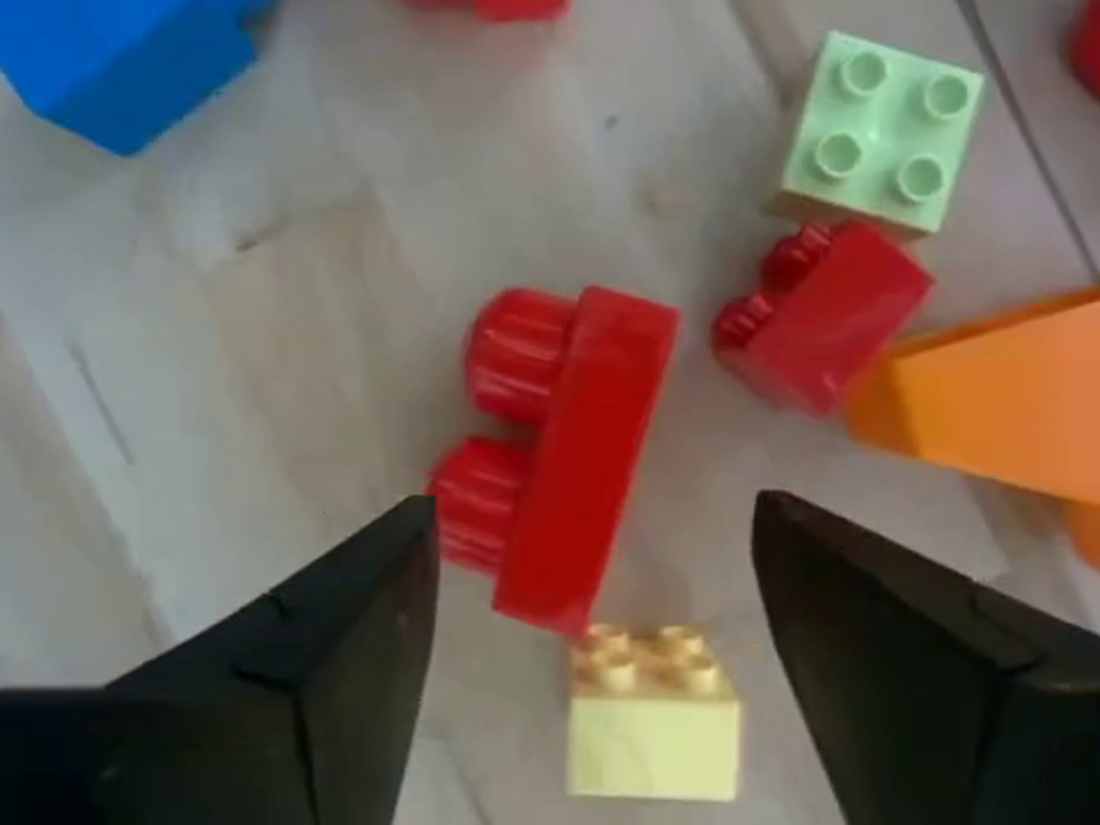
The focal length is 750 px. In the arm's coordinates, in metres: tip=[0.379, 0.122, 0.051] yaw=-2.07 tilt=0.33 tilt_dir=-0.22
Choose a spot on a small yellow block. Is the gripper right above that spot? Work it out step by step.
Small yellow block: at (656, 711)
Going straight down, the gripper lands at: (616, 502)
Offset right in the image ≈ 0.008 m
Offset up in the image ≈ -0.039 m
Image right, in the arm's axes = (cos(yaw), sin(yaw)) = (cos(-2.07), sin(-2.07)) = (-0.479, -0.878)
Image up, in the arm's axes = (-sin(yaw), cos(yaw)) = (0.878, -0.479)
Move = offset right × image right + offset up × image up = 0.008 × (-0.479, -0.878) + (-0.039) × (0.878, -0.479) = (-0.038, 0.012) m
Target = tip + move = (0.379, 0.122) + (-0.038, 0.012) = (0.341, 0.134) m
Distance to move = √((-0.038)² + 0.012²) = 0.040 m
Lined up (within 0.02 m)? 0.040 ≥ 0.02, so no
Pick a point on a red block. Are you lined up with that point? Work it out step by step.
Red block: at (558, 461)
Going straight down, the gripper lands at: (616, 502)
Offset right in the image ≈ -0.011 m
Offset up in the image ≈ 0.008 m
Image right, in the arm's axes = (cos(yaw), sin(yaw)) = (cos(-2.07), sin(-2.07)) = (-0.479, -0.878)
Image up, in the arm's axes = (-sin(yaw), cos(yaw)) = (0.878, -0.479)
Move = offset right × image right + offset up × image up = -0.011 × (-0.479, -0.878) + 0.008 × (0.878, -0.479) = (0.012, 0.006) m
Target = tip + move = (0.379, 0.122) + (0.012, 0.006) = (0.391, 0.128) m
Distance to move = √(0.012² + 0.006²) = 0.013 m
Lined up (within 0.02 m)? 0.013 < 0.02, so yes
